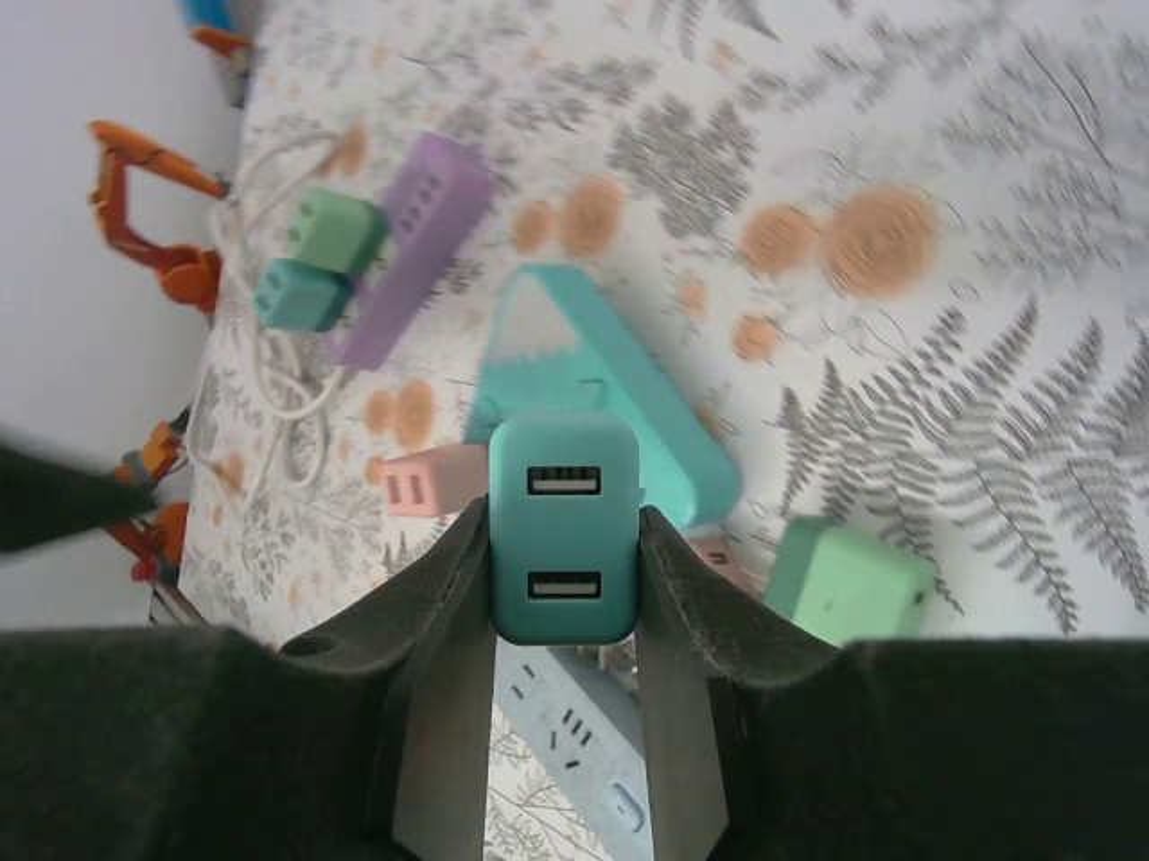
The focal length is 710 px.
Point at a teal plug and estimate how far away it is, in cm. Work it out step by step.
Location: (564, 501)
Endpoints: (564, 411), (564, 644)
Apparent span = 644 - 411 = 233 px
Actual span ≈ 3.9 cm
Distance from the camera = focal length × actual span / apparent span = 710 × 3.9 / 233 = 11.9 cm
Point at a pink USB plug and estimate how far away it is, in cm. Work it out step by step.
Location: (433, 483)
Endpoints: (434, 448), (442, 514)
Apparent span = √((442 - 434)² + (514 - 448)²) = 66 px
Actual span ≈ 2.8 cm
Distance from the camera = focal length × actual span / apparent span = 710 × 2.8 / 66 = 30.1 cm
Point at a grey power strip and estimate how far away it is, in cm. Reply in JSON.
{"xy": [577, 716], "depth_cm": 4.7}
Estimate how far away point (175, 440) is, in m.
0.76
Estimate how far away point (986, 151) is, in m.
0.23
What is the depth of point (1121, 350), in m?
0.20
